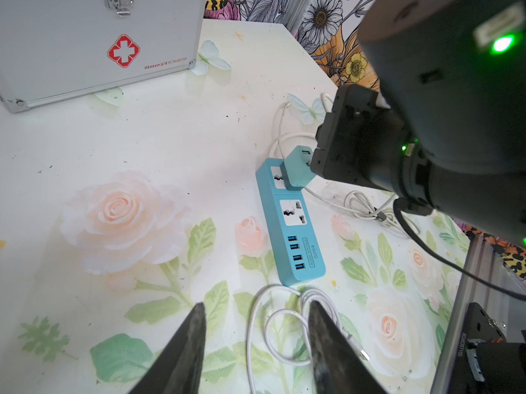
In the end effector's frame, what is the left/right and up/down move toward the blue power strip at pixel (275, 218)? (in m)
Right: 0.021 m; down: 0.072 m
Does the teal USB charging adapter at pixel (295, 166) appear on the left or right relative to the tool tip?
Right
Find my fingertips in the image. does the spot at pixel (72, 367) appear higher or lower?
Lower
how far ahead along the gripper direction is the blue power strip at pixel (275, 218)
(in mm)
179 mm
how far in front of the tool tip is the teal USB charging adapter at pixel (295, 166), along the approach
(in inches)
8.2 in
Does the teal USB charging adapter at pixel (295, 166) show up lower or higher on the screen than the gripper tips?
Higher
